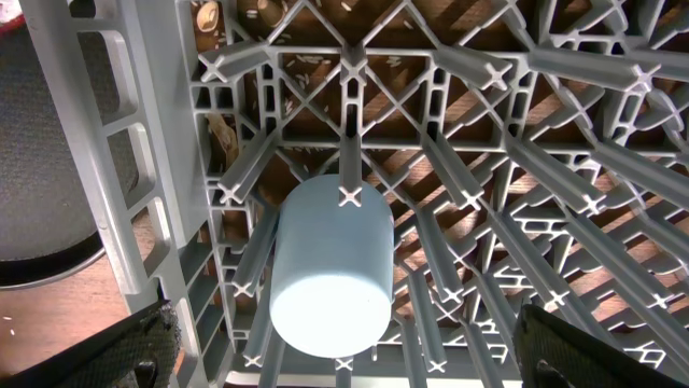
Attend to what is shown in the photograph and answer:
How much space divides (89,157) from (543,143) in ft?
0.802

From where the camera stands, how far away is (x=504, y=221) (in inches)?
9.02

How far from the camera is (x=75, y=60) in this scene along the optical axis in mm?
127

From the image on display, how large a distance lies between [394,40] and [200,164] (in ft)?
0.468

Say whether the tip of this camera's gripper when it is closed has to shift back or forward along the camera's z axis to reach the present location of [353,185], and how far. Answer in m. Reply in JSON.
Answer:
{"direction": "forward", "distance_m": 0.057}

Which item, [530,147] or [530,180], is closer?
[530,147]

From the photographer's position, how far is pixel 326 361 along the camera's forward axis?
0.302 meters

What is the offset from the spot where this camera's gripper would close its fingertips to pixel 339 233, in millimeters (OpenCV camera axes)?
(-1, -15, 76)

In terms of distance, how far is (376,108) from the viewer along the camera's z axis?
0.721 ft

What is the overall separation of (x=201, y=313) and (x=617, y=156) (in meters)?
0.281

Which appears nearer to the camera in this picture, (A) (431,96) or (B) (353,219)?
(B) (353,219)

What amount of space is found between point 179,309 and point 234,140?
4.50 inches

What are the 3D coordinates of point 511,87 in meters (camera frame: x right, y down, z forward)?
(0.098, -0.061, 0.200)

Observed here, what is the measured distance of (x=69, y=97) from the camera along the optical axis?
128 millimetres

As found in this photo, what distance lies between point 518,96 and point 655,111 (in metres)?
0.080

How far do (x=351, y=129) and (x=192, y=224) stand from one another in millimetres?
116

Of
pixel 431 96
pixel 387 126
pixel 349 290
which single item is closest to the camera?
pixel 349 290

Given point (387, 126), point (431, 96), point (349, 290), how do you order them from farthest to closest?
point (387, 126) → point (431, 96) → point (349, 290)

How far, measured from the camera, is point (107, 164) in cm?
14.5

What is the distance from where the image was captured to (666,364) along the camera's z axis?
0.295m

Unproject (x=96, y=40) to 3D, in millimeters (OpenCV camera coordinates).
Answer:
(-146, -91, 206)

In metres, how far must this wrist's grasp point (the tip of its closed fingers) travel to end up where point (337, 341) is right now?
0.083

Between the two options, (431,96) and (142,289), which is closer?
(142,289)

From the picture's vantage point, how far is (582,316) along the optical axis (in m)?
0.224

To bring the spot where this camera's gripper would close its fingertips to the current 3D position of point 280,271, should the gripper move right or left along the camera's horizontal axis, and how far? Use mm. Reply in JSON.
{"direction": "left", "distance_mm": 29}

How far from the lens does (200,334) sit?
25.6cm

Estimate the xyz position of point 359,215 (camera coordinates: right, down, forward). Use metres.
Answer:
(0.009, 0.011, 0.182)
